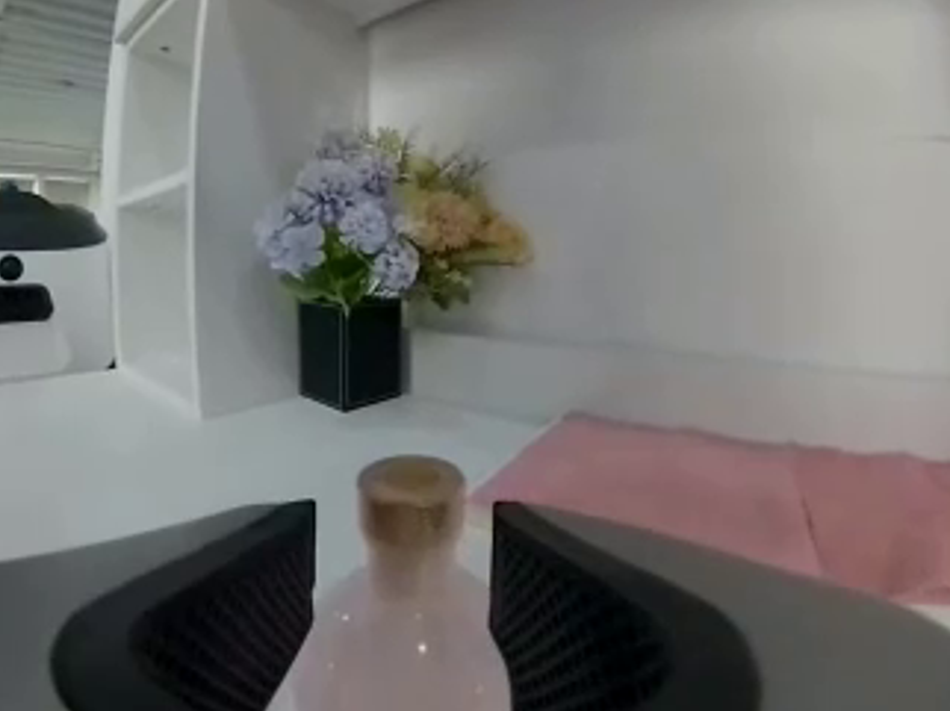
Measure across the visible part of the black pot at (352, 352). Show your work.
Real size ≈ 11.8 cm
Edges: (300, 358), (406, 353)
Size in the image = √((406 − 300)² + (358 − 353)²) = 106 px
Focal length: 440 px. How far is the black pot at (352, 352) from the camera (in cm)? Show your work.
Distance = focal length × real size ÷ size in the image = 440 × 11.8 ÷ 106 = 49.0 cm
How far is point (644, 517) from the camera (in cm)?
22.4
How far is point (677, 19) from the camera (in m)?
0.331
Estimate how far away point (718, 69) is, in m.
0.316
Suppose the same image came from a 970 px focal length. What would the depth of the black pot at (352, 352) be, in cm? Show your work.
Distance = focal length × real size ÷ size in the image = 970 × 11.8 ÷ 106 = 108.0 cm
